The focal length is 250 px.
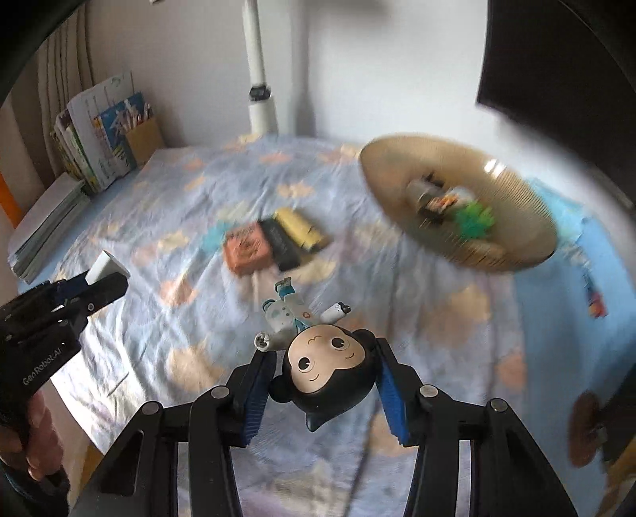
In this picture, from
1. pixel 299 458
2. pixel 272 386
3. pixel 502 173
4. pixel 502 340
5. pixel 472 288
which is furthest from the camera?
pixel 502 173

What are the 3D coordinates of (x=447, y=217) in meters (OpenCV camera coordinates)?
(0.154, -0.077, 0.261)

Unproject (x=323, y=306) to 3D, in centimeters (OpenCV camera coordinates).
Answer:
(0.3, 2.1, 21.4)

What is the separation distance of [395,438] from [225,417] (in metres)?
0.13

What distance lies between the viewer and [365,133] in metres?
0.38

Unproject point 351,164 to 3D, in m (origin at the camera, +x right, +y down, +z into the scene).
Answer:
(0.050, -0.190, 0.362)

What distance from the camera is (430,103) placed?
0.964 feet

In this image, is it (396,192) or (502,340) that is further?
(396,192)

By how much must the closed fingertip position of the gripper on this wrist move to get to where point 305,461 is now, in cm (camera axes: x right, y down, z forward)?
(-1.1, 8.8, 0.8)

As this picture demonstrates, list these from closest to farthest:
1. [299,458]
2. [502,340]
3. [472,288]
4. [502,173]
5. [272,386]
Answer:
1. [272,386]
2. [299,458]
3. [502,340]
4. [472,288]
5. [502,173]

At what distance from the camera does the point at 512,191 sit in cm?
25.7

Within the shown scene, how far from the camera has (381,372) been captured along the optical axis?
0.10 m

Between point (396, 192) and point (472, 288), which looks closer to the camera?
point (472, 288)

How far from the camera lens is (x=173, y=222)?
29.8 cm

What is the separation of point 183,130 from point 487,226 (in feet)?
2.20

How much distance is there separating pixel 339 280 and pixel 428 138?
272mm

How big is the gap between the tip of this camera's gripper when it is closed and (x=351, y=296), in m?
0.10

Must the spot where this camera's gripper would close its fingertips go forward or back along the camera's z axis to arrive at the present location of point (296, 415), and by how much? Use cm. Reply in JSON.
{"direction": "forward", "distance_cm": 2.9}

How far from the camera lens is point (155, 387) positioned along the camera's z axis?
165 mm

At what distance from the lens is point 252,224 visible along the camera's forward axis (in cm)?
25.6

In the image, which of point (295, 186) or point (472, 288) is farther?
point (295, 186)

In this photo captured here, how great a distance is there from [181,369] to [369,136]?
17.67 inches

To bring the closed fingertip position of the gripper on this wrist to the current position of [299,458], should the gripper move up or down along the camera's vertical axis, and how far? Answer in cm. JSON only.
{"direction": "down", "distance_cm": 8.6}

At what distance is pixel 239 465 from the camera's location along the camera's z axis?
5.21 inches

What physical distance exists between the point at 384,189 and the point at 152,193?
0.41 metres

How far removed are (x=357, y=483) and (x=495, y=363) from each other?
15.4cm

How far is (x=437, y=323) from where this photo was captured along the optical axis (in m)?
0.20
